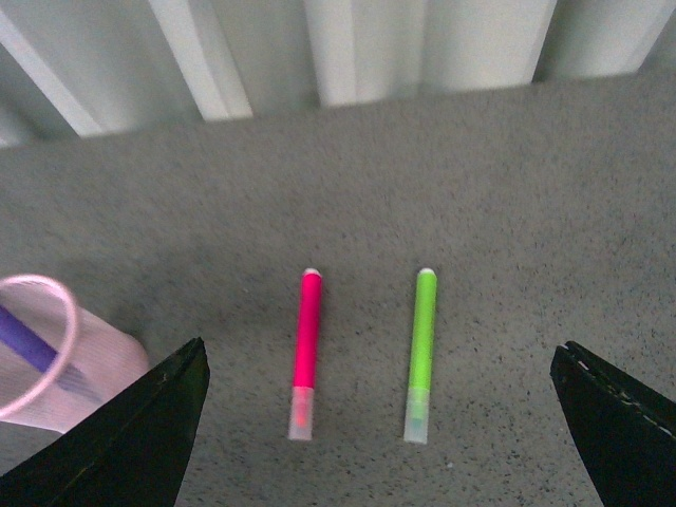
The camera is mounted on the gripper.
Suppose an object were set at the exact midpoint of the green pen at (426, 290) and the pink pen at (311, 284). Would it show up left of the green pen at (426, 290) in the image? Answer in JSON.
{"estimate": "yes"}
From the camera's view, can you rule out the green pen at (426, 290) being to the left of the pink pen at (311, 284)? Answer in JSON.
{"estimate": "yes"}
